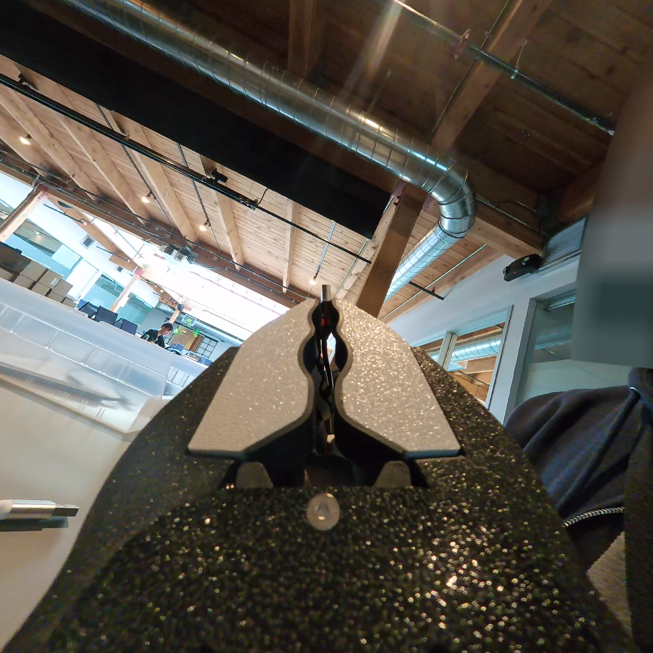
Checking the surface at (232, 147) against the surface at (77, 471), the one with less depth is the surface at (77, 471).
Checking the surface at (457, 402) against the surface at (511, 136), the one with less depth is the surface at (457, 402).
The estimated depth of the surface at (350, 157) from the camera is 2.35 metres.
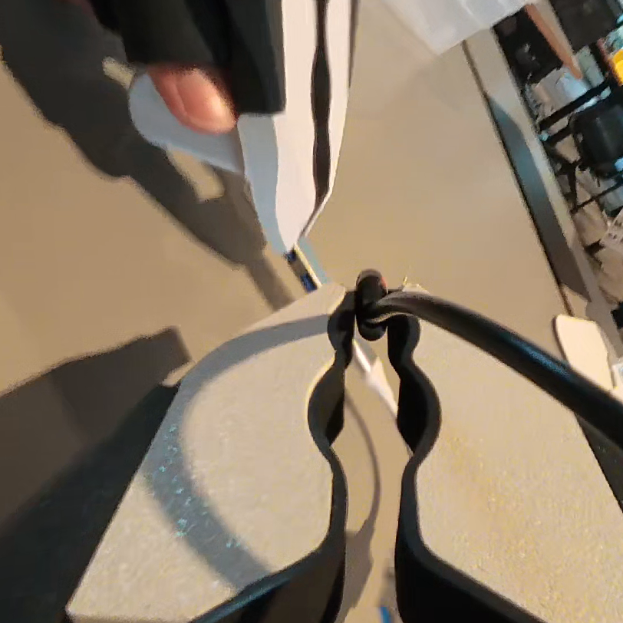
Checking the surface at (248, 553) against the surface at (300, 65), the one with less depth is the surface at (248, 553).
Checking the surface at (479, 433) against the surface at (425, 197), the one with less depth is the surface at (479, 433).
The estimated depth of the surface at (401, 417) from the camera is 0.11 metres.
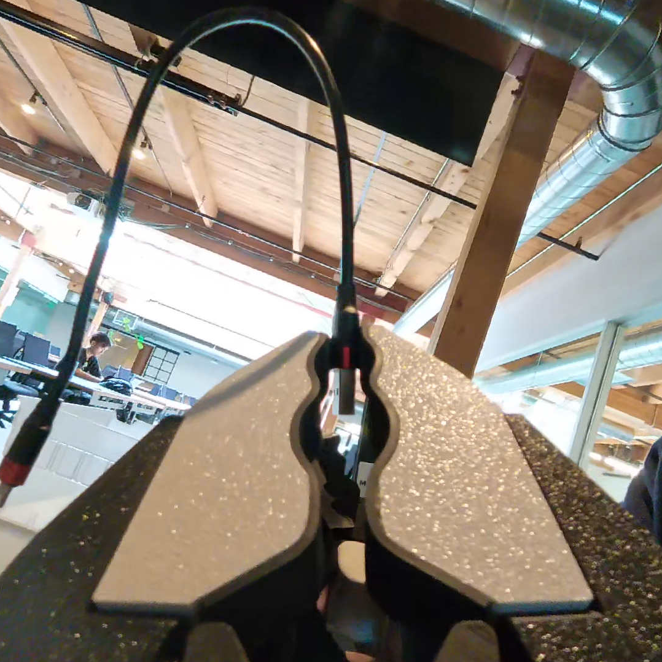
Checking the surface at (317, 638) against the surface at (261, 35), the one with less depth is the surface at (317, 638).
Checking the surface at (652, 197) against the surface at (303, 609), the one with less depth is the surface at (303, 609).
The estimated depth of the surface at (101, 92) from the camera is 5.22 metres.
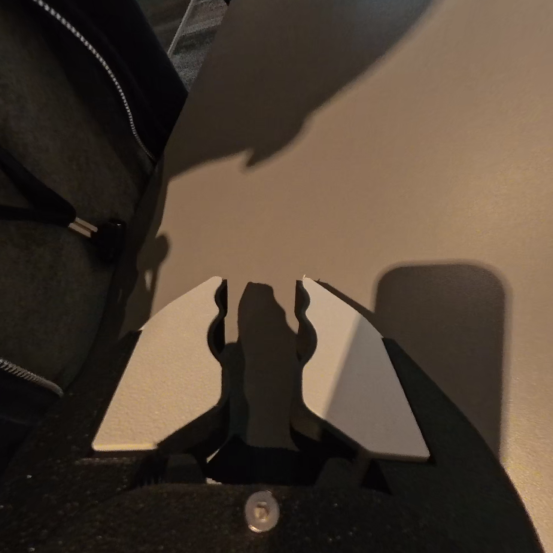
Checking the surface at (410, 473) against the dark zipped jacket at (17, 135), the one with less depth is the surface at (410, 473).
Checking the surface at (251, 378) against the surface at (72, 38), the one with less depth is the surface at (251, 378).
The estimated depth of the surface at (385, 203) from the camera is 0.16 metres.
